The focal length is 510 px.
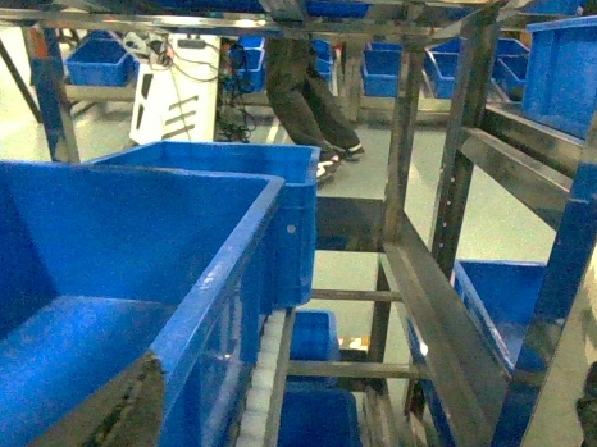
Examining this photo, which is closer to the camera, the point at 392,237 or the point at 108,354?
the point at 108,354

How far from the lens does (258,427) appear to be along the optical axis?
448mm

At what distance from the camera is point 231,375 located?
0.418 m

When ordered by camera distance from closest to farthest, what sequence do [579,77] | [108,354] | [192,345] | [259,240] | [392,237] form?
[192,345] < [259,240] < [108,354] < [579,77] < [392,237]

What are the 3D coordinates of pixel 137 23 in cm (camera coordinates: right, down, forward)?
(-23.5, -29.4, 79.3)

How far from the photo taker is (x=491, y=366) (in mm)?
519

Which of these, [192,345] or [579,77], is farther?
[579,77]

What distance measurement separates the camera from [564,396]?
0.910ft

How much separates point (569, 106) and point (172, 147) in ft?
2.386

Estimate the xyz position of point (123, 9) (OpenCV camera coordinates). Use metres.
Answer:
(-0.226, -0.278, 0.704)

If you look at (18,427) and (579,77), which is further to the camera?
(579,77)

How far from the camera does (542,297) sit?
0.948 ft

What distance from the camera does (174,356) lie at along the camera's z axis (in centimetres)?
23.7

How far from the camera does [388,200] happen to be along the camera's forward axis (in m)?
1.031

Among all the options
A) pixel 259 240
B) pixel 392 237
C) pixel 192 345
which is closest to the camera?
pixel 192 345

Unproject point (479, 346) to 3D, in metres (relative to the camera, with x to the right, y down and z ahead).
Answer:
(0.203, 0.138, 0.558)

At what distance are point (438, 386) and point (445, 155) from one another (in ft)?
1.799

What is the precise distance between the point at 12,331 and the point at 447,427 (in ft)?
1.562

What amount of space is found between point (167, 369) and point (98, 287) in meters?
0.469

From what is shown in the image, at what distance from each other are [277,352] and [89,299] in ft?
0.846

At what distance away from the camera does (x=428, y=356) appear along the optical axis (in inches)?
23.45

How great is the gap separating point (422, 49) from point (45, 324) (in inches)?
29.07

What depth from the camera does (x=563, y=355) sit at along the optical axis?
0.265 metres
